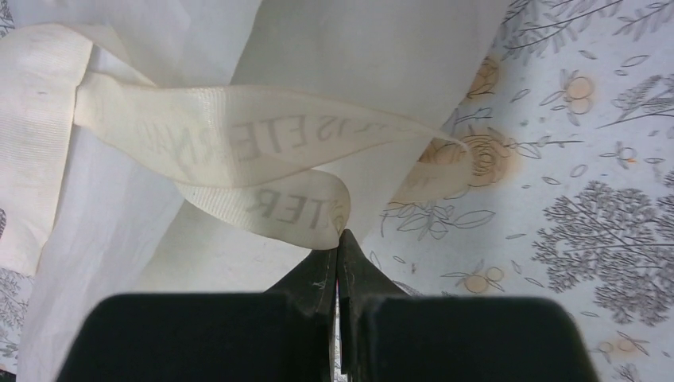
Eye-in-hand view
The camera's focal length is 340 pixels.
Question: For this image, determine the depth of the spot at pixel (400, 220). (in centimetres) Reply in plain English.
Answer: It's 18.9 centimeters away.

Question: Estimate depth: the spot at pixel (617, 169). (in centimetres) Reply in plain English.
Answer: Approximately 15.6 centimeters.

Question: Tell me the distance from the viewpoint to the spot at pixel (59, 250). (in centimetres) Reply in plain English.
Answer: 23.9 centimeters.

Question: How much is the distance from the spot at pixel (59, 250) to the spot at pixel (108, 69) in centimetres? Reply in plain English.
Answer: About 14.5 centimeters, straight-line.

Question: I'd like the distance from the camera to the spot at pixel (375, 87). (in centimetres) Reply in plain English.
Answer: About 17.3 centimeters.

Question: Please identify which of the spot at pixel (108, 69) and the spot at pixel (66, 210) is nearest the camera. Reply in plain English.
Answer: Looks like the spot at pixel (108, 69).

